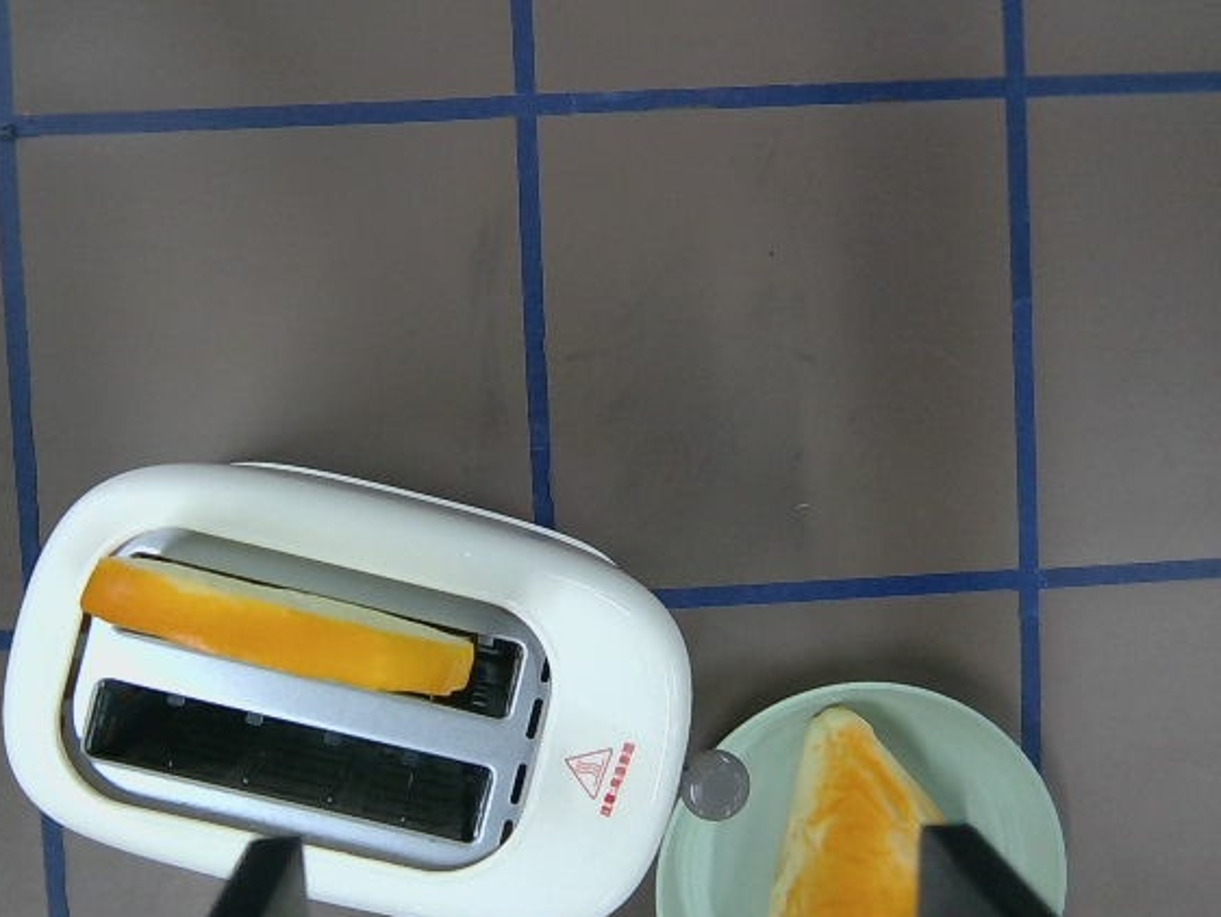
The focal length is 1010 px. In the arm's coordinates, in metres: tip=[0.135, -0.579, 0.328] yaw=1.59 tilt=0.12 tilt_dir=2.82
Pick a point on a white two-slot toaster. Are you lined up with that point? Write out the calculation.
White two-slot toaster: pixel (498, 807)
Going straight down, the gripper lands at: (548, 668)
Offset right in the image ≈ -0.017 m
Offset up in the image ≈ -0.047 m
Image right, in the arm's axes = (cos(yaw), sin(yaw)) = (cos(1.59), sin(1.59)) = (-0.019, 1.000)
Image up, in the arm's axes = (-sin(yaw), cos(yaw)) = (-1.000, -0.019)
Move = offset right · image right + offset up · image up = -0.017 · (-0.019, 1.000) + (-0.047) · (-1.000, -0.019) = (0.047, -0.016) m
Goal = tip + move = (0.135, -0.579) + (0.047, -0.016) = (0.182, -0.595) m
Distance to move = √(0.047² + (-0.016)²) = 0.050 m
Lined up (within 0.02 m)? 0.050 ≥ 0.02, so no
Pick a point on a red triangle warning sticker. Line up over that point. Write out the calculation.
Red triangle warning sticker: pixel (592, 768)
Going straight down, the gripper lands at: (548, 668)
Offset right in the image ≈ 0.013 m
Offset up in the image ≈ -0.033 m
Image right, in the arm's axes = (cos(yaw), sin(yaw)) = (cos(1.59), sin(1.59)) = (-0.019, 1.000)
Image up, in the arm's axes = (-sin(yaw), cos(yaw)) = (-1.000, -0.019)
Move = offset right · image right + offset up · image up = 0.013 · (-0.019, 1.000) + (-0.033) · (-1.000, -0.019) = (0.033, 0.014) m
Goal = tip + move = (0.135, -0.579) + (0.033, 0.014) = (0.168, -0.565) m
Distance to move = √(0.033² + 0.014²) = 0.036 m
Already lined up (within 0.02 m)? 0.036 ≥ 0.02, so no
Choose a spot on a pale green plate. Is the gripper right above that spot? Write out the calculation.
Pale green plate: pixel (715, 868)
Going straight down, the gripper lands at: (548, 668)
Offset right in the image ≈ 0.090 m
Offset up in the image ≈ -0.131 m
Image right, in the arm's axes = (cos(yaw), sin(yaw)) = (cos(1.59), sin(1.59)) = (-0.019, 1.000)
Image up, in the arm's axes = (-sin(yaw), cos(yaw)) = (-1.000, -0.019)
Move = offset right · image right + offset up · image up = 0.090 · (-0.019, 1.000) + (-0.131) · (-1.000, -0.019) = (0.129, 0.092) m
Goal = tip + move = (0.135, -0.579) + (0.129, 0.092) = (0.264, -0.487) m
Distance to move = √(0.129² + 0.092²) = 0.158 m
Lined up (within 0.02 m)? 0.158 ≥ 0.02, so no
